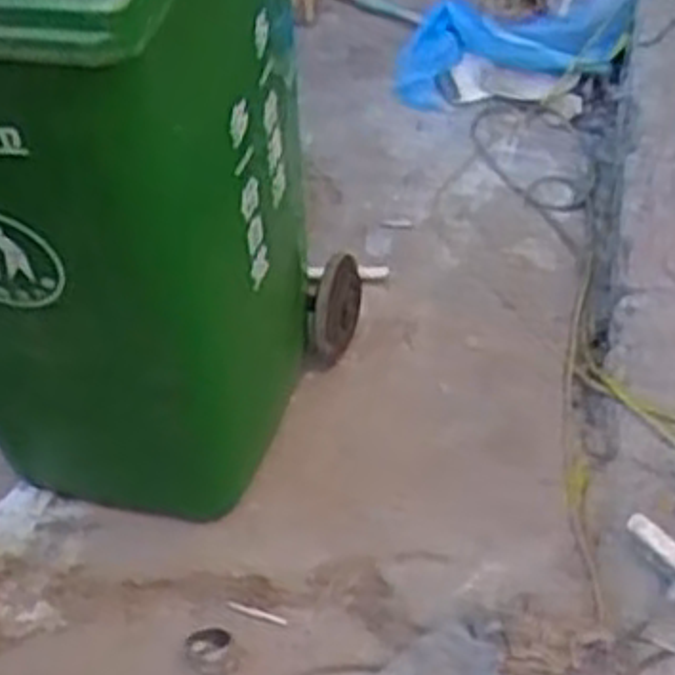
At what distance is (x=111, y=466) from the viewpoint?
6.284ft

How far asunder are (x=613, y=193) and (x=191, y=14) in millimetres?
1071

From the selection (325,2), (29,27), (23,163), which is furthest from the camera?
(325,2)

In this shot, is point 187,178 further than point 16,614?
No

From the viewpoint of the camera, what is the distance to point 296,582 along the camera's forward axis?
1854 mm

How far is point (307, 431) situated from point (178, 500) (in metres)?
0.237

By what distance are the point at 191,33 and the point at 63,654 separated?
891 mm

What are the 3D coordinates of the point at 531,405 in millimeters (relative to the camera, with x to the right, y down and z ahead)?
(301, 105, 2001)

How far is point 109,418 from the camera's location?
1.834m

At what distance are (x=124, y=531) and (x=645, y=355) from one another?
0.826m

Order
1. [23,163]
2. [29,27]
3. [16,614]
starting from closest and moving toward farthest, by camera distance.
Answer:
[29,27] < [23,163] < [16,614]

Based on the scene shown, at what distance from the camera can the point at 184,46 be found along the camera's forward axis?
1428 millimetres

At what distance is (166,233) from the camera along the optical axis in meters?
1.617

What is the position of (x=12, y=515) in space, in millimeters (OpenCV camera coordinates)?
(-513, 281, 1999)

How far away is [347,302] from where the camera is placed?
2.064 metres

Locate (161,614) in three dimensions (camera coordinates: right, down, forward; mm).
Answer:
(-254, 399, 1833)

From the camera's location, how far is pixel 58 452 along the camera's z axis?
1.925 metres

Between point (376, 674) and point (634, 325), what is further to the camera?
point (634, 325)

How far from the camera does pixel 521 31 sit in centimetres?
256.6

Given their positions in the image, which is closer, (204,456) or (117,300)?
(117,300)

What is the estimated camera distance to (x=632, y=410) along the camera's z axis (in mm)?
1878

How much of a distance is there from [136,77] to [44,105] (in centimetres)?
10.6

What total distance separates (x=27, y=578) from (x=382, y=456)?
56.6cm
